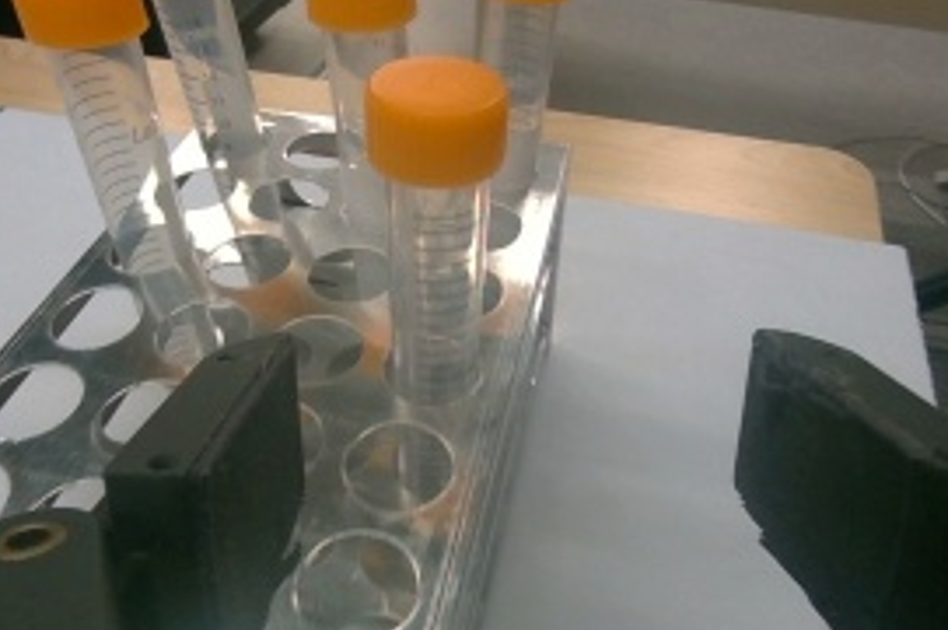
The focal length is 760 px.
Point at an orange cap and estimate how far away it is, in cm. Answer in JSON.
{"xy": [435, 96], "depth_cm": 10.7}
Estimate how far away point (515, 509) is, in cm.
21.5
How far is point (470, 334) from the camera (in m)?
0.139
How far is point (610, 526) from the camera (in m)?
0.212
